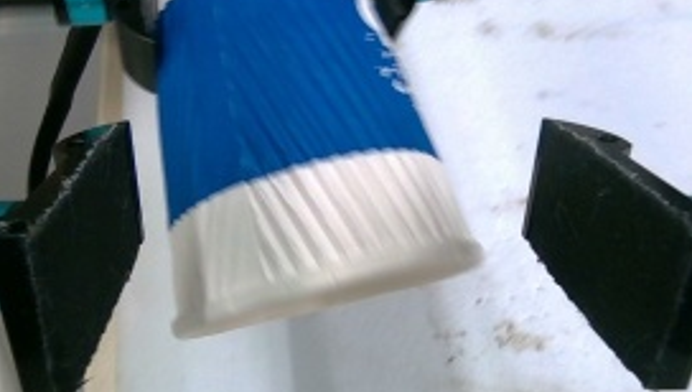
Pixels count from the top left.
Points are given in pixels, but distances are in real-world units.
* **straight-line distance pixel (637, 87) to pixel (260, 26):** 31.1 cm
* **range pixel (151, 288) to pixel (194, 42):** 16.0 cm
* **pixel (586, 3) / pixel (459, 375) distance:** 29.8 cm
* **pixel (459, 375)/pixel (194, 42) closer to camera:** pixel (194, 42)
